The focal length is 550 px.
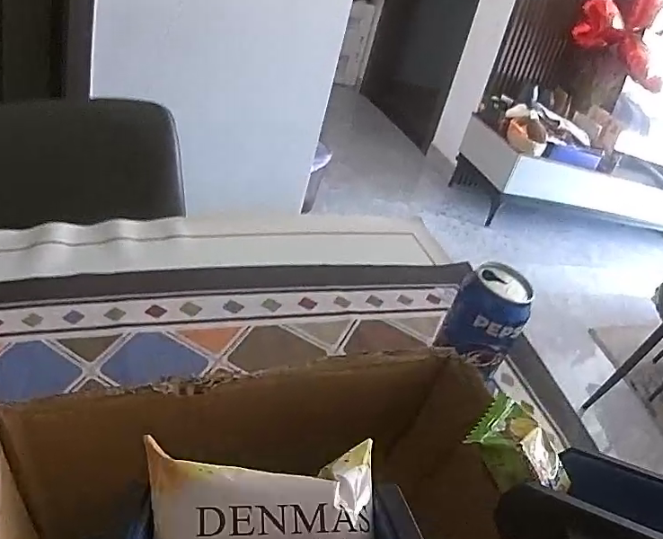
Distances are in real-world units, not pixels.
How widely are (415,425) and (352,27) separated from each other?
11.118 ft

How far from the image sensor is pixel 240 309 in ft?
1.637

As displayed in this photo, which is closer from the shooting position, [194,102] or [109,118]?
[109,118]

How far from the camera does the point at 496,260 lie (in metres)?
2.225

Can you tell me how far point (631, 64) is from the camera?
86.16 inches

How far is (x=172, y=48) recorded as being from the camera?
116.8cm

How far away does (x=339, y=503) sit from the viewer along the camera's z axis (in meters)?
0.099

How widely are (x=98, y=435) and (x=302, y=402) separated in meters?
0.098

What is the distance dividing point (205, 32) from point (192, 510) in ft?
4.153

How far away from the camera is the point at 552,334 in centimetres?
191.8

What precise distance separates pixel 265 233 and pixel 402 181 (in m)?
2.059

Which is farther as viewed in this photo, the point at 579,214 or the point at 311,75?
the point at 579,214

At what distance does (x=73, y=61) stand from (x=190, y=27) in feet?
0.903

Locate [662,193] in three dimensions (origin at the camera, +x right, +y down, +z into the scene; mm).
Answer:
(1882, -497, 2725)

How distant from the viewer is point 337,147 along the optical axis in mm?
2724

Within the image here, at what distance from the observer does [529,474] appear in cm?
13.0

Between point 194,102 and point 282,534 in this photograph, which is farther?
point 194,102

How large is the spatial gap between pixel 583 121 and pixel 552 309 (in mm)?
1043

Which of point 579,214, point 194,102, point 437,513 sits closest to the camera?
point 437,513

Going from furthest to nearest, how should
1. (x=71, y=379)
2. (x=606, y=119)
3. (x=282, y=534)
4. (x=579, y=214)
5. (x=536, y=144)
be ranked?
1. (x=579, y=214)
2. (x=606, y=119)
3. (x=536, y=144)
4. (x=71, y=379)
5. (x=282, y=534)

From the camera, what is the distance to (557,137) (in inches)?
88.80

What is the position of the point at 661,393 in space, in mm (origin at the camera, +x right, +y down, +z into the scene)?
(1273, 408, 1800)

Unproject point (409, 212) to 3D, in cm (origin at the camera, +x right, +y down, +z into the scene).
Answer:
(33.3, -24.7, 234.5)
